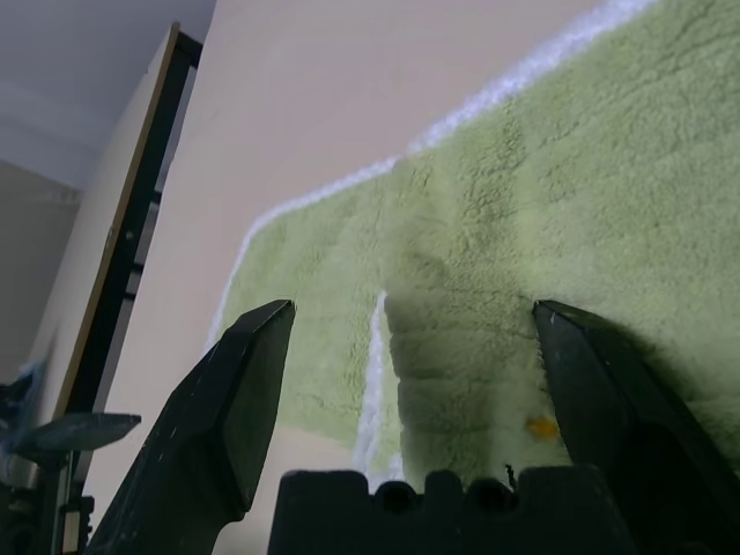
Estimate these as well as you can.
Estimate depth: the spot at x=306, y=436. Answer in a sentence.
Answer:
The range from the camera to the spot at x=306, y=436 is 8.7 inches.
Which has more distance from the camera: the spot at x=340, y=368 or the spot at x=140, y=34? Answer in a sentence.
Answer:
Depth comparison of the spot at x=140, y=34 and the spot at x=340, y=368: the farther is the spot at x=140, y=34.
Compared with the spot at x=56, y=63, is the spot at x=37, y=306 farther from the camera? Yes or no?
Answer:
yes
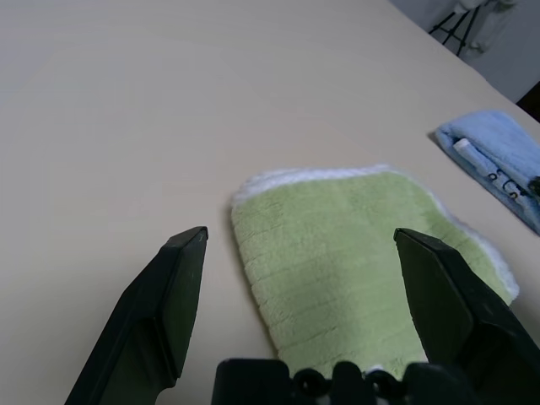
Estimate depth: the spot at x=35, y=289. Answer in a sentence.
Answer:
The range from the camera to the spot at x=35, y=289 is 6.2 inches.
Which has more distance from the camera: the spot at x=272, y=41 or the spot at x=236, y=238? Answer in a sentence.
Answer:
Depth comparison of the spot at x=236, y=238 and the spot at x=272, y=41: the farther is the spot at x=272, y=41.
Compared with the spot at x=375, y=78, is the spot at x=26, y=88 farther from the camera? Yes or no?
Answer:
no
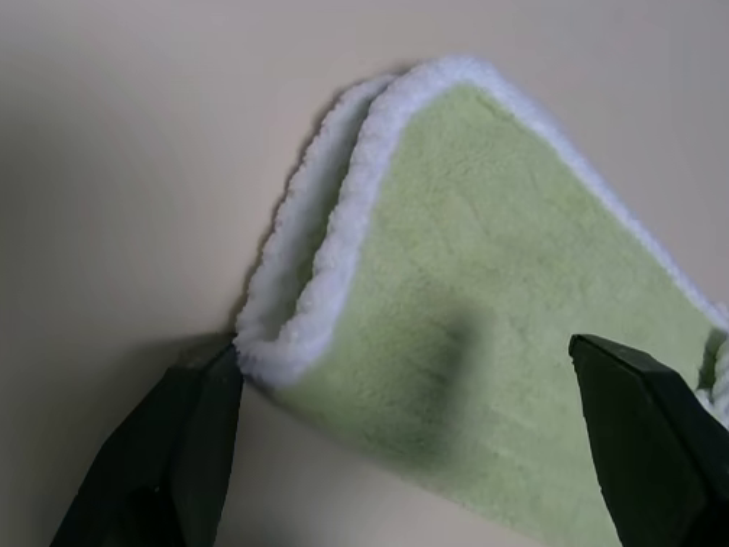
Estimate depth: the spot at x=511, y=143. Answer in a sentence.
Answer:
The range from the camera to the spot at x=511, y=143 is 7.3 inches.
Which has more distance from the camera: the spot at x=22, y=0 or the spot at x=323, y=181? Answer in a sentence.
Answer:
Depth comparison of the spot at x=323, y=181 and the spot at x=22, y=0: the farther is the spot at x=323, y=181.
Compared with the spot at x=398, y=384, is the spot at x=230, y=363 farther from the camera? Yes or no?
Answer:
no
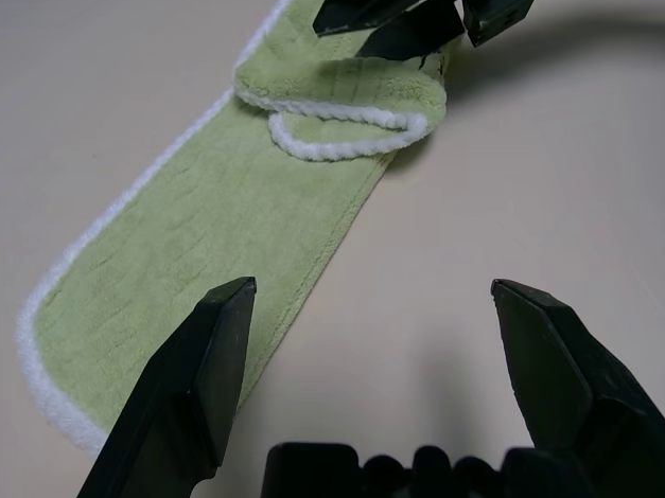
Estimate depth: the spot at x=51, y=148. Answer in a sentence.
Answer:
The range from the camera to the spot at x=51, y=148 is 11.5 inches.
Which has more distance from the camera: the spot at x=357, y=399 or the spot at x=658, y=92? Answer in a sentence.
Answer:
Depth comparison of the spot at x=658, y=92 and the spot at x=357, y=399: the farther is the spot at x=658, y=92.
